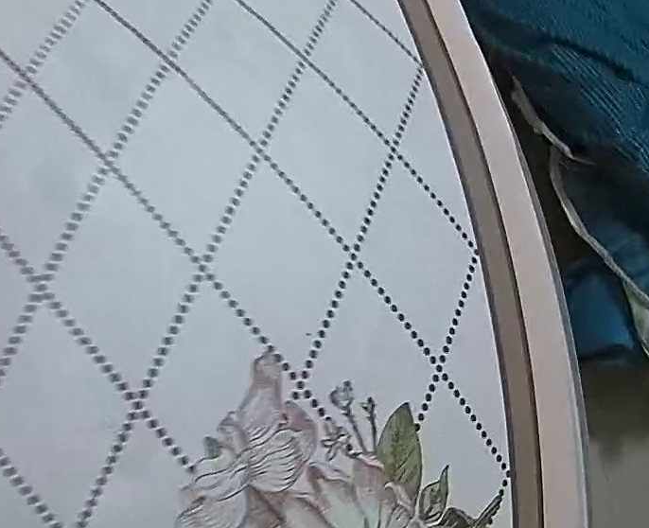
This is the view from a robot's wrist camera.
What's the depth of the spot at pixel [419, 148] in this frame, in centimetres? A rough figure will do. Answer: 29
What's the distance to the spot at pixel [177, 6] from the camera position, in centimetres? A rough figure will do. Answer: 28
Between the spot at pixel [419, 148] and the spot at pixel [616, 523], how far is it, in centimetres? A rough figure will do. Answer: 123
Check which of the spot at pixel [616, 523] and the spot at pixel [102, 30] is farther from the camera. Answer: spot at pixel [616, 523]
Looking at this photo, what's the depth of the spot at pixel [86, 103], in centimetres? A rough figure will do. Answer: 25
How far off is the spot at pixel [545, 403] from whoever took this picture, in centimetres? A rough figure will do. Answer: 28
